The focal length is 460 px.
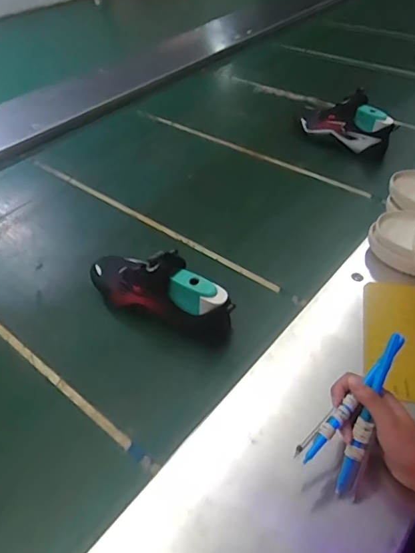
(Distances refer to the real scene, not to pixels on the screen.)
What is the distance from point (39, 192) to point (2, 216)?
0.087 m

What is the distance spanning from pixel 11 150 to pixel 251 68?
679mm

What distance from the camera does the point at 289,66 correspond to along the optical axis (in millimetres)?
1328

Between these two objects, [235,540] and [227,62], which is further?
[227,62]

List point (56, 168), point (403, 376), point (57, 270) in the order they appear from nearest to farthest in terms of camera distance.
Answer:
1. point (403, 376)
2. point (57, 270)
3. point (56, 168)

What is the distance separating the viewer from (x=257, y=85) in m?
1.228

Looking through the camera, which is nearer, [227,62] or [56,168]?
[56,168]

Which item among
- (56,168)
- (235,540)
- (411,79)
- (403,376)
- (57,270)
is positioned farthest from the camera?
(411,79)

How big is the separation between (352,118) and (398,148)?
0.371ft

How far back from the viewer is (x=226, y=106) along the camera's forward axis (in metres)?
1.189

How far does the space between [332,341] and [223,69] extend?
0.965 meters

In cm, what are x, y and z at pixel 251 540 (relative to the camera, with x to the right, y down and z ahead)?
(4.3, 25.4, 45.4)

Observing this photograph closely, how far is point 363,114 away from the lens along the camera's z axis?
906 mm

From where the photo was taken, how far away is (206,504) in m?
0.478

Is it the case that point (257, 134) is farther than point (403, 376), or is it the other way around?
point (257, 134)

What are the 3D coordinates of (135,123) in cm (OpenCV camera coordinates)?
(-17.5, -37.2, 110.7)

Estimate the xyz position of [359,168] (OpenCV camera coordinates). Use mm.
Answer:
(329, -234, 963)

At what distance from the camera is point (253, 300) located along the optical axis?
70.3cm

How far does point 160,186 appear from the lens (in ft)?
3.180

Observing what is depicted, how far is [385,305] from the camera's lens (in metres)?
0.621

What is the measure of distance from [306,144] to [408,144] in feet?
0.712

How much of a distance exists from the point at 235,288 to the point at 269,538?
352 millimetres

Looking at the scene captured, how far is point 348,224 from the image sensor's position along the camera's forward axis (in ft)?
2.903
